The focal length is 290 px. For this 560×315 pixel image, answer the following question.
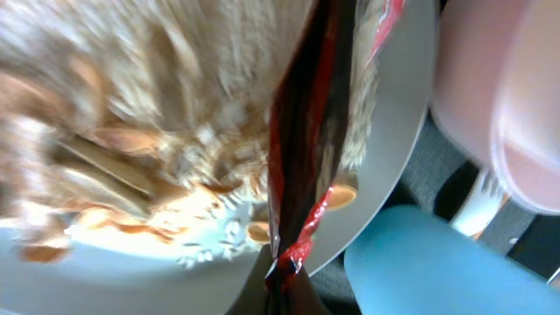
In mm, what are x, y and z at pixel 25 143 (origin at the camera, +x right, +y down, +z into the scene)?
(-68, -4, 75)

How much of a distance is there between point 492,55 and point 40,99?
12.5 centimetres

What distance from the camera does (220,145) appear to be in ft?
0.307

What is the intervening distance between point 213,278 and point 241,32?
0.352 ft

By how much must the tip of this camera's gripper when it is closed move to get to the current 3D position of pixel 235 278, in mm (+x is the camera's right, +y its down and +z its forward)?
(-20, 23, 38)

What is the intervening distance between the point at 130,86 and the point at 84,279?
8.9 cm

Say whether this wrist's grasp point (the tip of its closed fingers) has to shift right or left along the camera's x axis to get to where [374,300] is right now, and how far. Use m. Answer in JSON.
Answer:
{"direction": "right", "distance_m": 0.042}

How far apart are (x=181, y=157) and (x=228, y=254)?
0.211 feet

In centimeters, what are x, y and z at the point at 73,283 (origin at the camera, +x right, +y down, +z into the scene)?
(-8.4, 5.1, 11.4)

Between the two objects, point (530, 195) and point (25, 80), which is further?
point (530, 195)

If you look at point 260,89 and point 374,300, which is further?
point 374,300

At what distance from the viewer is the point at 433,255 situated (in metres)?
0.115

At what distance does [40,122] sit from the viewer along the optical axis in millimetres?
73

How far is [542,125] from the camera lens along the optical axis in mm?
80

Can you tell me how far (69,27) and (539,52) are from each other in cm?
12.6

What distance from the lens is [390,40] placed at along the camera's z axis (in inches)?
4.23

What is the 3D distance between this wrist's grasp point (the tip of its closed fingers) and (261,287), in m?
0.031

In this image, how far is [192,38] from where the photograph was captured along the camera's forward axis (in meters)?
0.080

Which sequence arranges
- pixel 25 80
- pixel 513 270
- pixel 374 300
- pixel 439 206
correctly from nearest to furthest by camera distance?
pixel 25 80, pixel 513 270, pixel 374 300, pixel 439 206

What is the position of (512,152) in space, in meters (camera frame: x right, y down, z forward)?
(0.076, -0.002, 0.092)

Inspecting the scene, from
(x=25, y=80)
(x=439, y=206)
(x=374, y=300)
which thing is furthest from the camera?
(x=439, y=206)

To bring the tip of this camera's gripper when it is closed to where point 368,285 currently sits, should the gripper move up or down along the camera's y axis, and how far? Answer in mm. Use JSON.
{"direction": "down", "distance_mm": 24}

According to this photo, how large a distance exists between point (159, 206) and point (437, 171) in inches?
5.44

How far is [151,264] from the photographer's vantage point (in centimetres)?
12.7

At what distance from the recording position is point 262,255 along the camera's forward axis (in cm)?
8.4

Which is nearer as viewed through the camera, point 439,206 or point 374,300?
point 374,300

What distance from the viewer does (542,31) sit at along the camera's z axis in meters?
0.074
